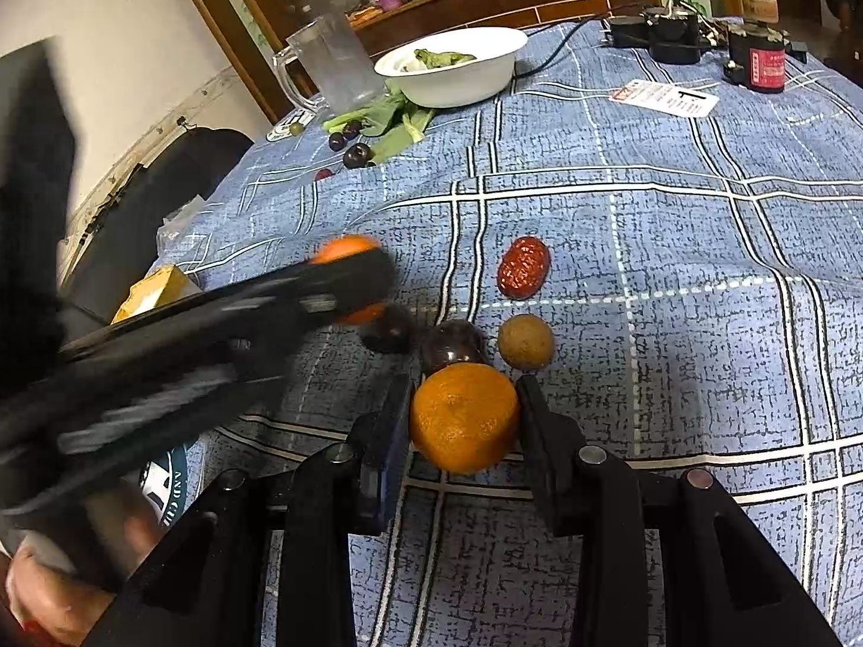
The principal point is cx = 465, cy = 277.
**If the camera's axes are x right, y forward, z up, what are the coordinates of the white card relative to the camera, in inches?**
(6.5, 8.9, 5.9)

